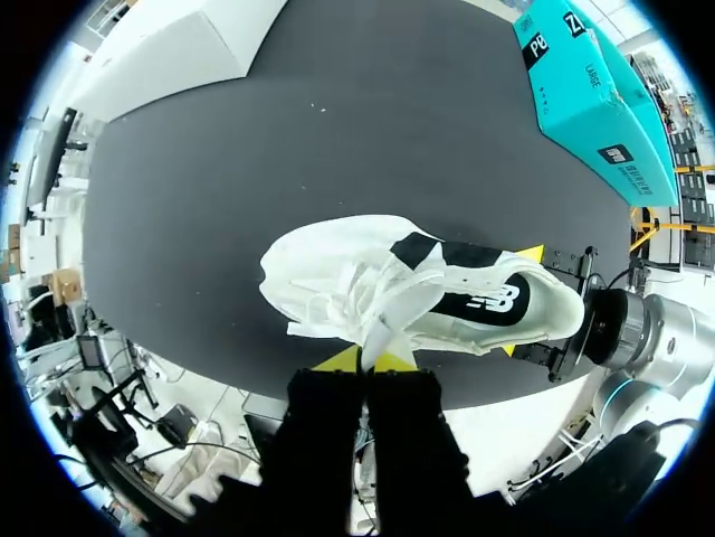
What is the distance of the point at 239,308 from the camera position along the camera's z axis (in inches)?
9.32

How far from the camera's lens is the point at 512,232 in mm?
242

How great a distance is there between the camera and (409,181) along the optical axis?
23.0 cm

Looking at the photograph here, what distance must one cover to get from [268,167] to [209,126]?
112 millimetres

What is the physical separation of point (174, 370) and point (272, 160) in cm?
158.9

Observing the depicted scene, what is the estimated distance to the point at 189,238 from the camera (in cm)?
22.4

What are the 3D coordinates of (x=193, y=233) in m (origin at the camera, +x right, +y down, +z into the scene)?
(-0.198, -0.035, 0.223)

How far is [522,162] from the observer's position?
0.232 m

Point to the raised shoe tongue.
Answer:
(380, 324)

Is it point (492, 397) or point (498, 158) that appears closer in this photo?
point (498, 158)

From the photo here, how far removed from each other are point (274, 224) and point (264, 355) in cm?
15.1

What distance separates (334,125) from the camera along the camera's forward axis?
0.219m

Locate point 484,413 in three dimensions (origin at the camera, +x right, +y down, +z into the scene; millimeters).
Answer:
(728, 896, 1060)

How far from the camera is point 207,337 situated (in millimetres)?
239

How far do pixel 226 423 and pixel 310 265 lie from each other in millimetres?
1634

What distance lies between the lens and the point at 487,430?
1073mm

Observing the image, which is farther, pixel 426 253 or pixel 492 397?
pixel 492 397

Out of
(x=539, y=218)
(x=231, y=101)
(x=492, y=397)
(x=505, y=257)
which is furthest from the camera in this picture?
(x=492, y=397)
